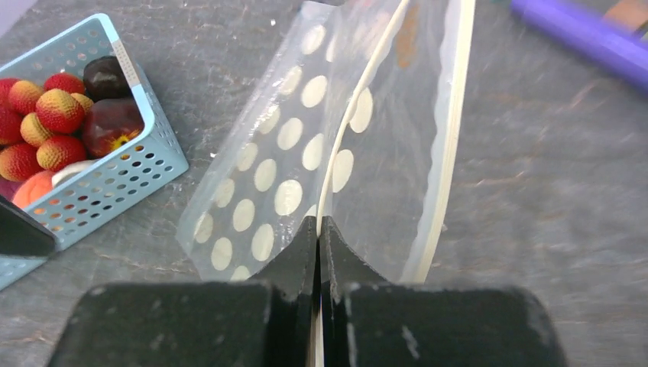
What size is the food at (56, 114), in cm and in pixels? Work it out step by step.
True size ≈ 3.6 cm
Opposite edges: (45, 127), (72, 98)
Size in the image = √((72 − 45)² + (127 − 98)²) = 40 px
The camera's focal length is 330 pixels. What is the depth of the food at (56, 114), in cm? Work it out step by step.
Distance = focal length × true size ÷ size in the image = 330 × 3.6 ÷ 40 = 29.7 cm
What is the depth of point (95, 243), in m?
0.354
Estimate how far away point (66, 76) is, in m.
0.362
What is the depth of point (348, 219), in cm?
30.6
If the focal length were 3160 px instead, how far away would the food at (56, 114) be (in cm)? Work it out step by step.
Distance = focal length × true size ÷ size in the image = 3160 × 3.6 ÷ 40 = 284.4 cm
